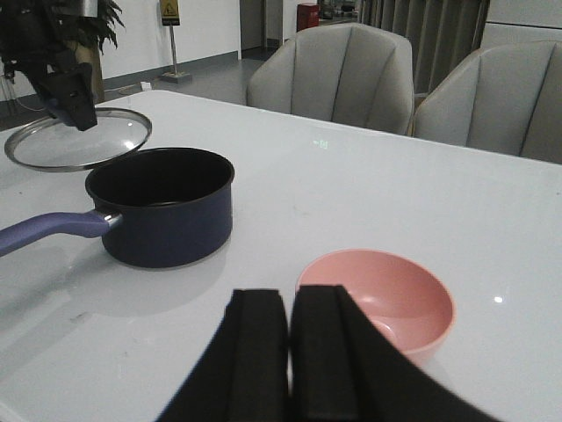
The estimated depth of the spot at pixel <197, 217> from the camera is 47 cm.
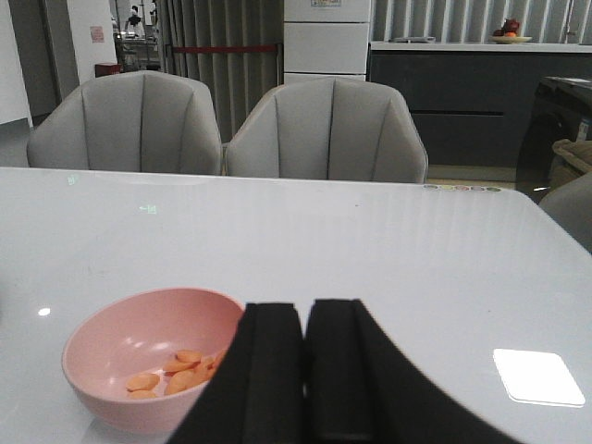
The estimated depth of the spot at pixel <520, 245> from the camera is 63 cm.
